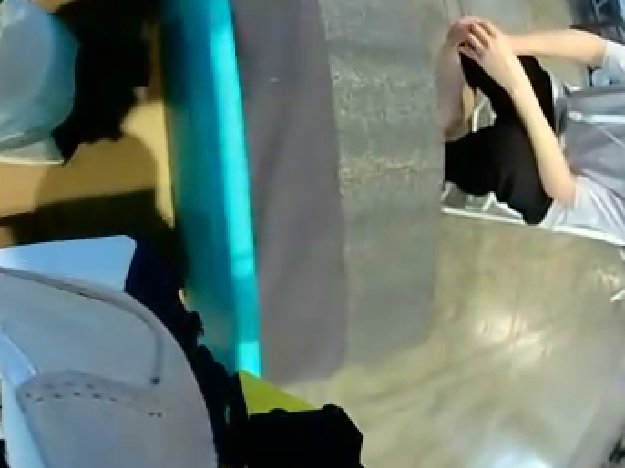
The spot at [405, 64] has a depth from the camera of 329 millimetres.
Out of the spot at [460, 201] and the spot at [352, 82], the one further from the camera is the spot at [460, 201].
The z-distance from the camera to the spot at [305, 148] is 294 millimetres.
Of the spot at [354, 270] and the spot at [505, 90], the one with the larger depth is the spot at [505, 90].
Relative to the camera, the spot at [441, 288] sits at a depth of 1519 millimetres.
